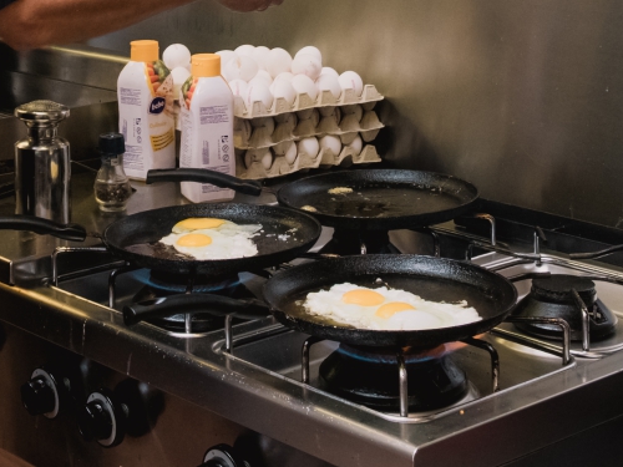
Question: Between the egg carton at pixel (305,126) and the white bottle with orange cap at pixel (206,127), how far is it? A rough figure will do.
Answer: approximately 0.2 m

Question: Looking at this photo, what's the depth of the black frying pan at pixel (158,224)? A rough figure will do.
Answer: approximately 2.4 m

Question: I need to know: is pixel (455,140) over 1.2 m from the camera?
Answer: yes

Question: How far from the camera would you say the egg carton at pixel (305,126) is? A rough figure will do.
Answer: approximately 2.7 m

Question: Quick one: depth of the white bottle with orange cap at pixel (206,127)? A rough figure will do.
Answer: approximately 2.6 m

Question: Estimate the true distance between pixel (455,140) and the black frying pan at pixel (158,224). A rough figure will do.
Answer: approximately 0.6 m

